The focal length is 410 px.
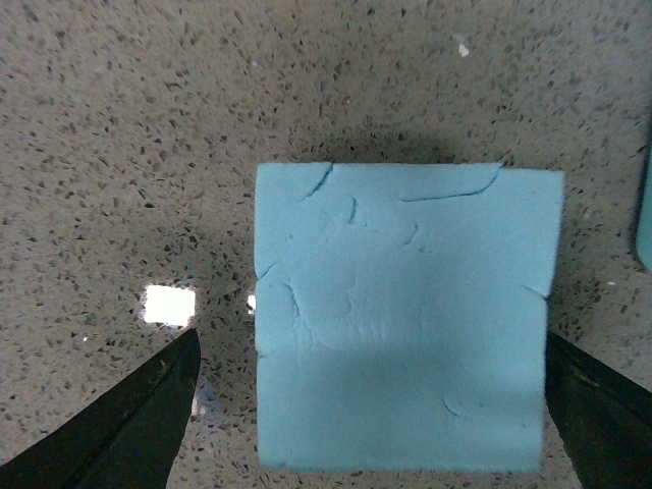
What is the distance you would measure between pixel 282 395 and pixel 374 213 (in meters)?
0.039

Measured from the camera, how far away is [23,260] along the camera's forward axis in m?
0.128

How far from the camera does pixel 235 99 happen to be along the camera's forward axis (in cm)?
12.6

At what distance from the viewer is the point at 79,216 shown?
0.417 ft

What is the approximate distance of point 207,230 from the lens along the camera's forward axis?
129 mm

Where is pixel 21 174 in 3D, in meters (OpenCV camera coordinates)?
(-0.095, -0.023, 0.126)

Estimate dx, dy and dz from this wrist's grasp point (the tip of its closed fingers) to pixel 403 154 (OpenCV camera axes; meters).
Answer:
(0.017, -0.053, 0.028)

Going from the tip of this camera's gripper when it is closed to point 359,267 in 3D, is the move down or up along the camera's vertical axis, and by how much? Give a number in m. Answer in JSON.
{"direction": "up", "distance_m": 0.019}

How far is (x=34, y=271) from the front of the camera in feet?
0.420

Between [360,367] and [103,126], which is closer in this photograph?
[360,367]

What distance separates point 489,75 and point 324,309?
9.8 cm

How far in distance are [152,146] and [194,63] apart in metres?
0.029

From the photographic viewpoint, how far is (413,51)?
0.414 feet

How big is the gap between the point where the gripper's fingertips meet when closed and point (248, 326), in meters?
0.046

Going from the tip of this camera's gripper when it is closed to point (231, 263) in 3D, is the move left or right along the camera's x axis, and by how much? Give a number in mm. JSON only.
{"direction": "left", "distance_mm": 38}

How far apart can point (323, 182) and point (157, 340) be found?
8.8 centimetres

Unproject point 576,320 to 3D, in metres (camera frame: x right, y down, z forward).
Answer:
(0.084, 0.024, 0.135)

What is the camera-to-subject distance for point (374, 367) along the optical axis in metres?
0.077

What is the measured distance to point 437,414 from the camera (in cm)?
7.8

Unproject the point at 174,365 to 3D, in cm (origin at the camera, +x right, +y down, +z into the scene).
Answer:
(-3.2, 2.4, 8.4)

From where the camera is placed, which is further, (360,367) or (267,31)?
(267,31)

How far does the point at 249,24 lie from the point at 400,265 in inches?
3.71

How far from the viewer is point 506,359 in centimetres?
7.7

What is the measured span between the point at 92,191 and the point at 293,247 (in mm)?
86
